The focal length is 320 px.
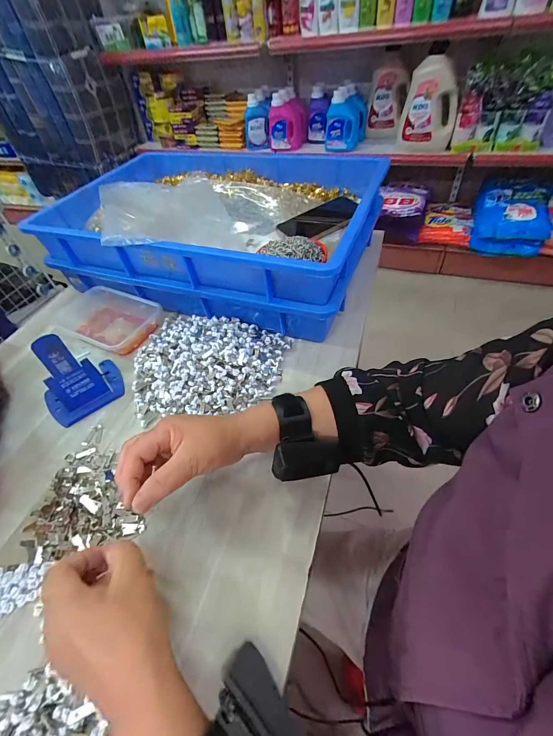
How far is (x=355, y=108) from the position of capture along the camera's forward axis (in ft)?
4.322

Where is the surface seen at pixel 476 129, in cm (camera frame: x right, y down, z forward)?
(70.9, -84.9, 114.8)

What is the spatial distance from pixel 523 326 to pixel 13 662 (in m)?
1.710

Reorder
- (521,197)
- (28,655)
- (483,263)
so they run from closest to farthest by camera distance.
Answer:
(28,655) < (521,197) < (483,263)

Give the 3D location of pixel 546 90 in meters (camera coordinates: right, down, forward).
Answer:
(0.846, -0.868, 1.012)

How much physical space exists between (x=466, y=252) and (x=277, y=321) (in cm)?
135.2

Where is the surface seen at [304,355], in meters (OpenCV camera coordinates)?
(0.042, -0.018, 0.478)

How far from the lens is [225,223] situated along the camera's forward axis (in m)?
0.555

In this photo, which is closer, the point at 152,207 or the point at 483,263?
the point at 152,207

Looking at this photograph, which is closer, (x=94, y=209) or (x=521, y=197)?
(x=94, y=209)

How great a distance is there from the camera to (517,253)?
132.6cm

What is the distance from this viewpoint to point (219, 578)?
0.996ft

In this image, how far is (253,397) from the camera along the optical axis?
427 mm

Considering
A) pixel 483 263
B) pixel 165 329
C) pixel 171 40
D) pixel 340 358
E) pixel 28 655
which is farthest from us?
pixel 171 40

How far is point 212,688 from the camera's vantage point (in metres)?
0.253

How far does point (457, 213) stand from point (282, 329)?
57.08 inches

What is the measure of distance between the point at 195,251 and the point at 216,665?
0.434m

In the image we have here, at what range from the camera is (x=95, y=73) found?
1.644 meters

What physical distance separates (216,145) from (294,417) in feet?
6.355

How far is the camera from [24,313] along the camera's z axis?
1.557m

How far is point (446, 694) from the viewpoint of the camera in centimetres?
19.0

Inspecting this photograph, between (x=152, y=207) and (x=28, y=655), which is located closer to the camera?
(x=28, y=655)

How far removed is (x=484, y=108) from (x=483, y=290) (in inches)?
26.84
